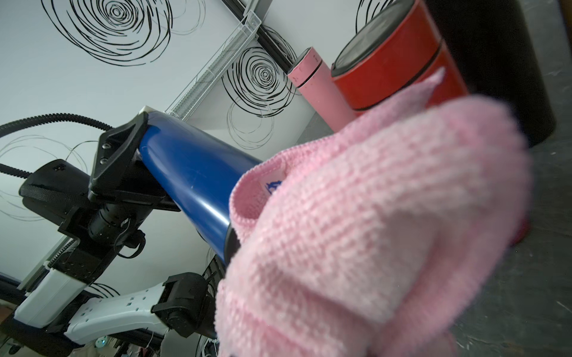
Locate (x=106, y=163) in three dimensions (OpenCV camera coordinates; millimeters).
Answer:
(-173, -14, 198)

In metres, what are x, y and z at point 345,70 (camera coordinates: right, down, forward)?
(0.041, -0.064, 0.126)

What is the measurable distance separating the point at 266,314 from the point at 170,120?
0.211m

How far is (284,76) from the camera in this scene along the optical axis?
855 mm

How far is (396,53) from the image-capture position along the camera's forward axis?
0.358 ft

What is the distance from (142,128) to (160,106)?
1.822 ft

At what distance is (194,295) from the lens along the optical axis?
37.7 centimetres

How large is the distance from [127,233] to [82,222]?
0.063 meters

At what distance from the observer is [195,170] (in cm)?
12.9

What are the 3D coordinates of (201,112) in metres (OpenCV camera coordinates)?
(-0.278, -0.217, 0.713)

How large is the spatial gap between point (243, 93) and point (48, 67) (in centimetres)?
54.3

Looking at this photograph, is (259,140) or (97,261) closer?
(97,261)

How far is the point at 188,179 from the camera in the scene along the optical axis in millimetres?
129

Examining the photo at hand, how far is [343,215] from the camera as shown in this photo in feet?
0.132

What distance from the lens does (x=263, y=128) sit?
0.814 m

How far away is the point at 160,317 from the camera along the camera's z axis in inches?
14.18

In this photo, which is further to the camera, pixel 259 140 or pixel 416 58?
pixel 259 140

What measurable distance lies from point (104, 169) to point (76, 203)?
0.110 m

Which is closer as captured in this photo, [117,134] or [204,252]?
[117,134]

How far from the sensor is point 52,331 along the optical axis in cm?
36.2

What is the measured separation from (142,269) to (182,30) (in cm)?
75.6

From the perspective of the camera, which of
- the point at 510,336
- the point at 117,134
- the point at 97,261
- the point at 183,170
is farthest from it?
the point at 97,261

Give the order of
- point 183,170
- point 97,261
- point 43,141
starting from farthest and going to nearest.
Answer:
1. point 43,141
2. point 97,261
3. point 183,170
